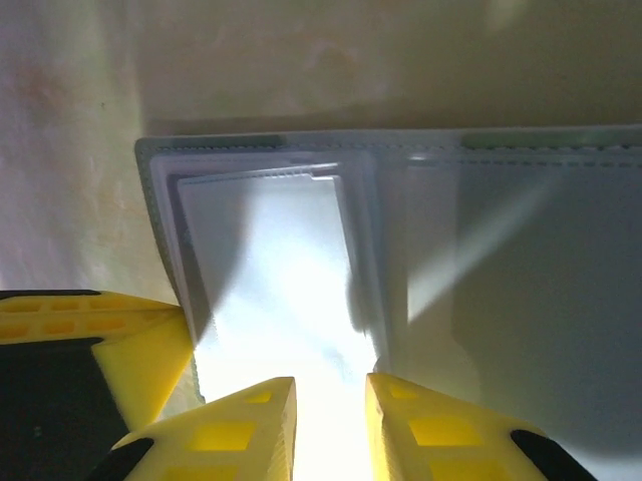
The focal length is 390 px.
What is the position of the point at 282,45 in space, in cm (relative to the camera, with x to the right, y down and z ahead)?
(-1.0, -4.5, 9.0)

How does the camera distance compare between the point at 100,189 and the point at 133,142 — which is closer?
the point at 133,142

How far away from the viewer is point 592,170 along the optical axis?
0.063m

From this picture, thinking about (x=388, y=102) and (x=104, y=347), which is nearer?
(x=388, y=102)

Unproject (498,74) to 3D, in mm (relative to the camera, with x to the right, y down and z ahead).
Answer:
(30, -29, 67)

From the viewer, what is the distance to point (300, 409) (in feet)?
0.412

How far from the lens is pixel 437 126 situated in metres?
0.075

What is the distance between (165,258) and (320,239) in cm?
7.7

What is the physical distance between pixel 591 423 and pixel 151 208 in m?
0.138

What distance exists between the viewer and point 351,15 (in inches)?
3.09

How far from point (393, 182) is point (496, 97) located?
0.025m

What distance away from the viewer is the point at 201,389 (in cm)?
15.1

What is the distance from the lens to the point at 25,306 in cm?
12.6

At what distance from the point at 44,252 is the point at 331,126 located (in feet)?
0.679

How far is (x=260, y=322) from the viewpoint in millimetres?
120

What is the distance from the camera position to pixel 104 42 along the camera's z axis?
0.419 ft

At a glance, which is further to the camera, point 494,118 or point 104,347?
point 104,347
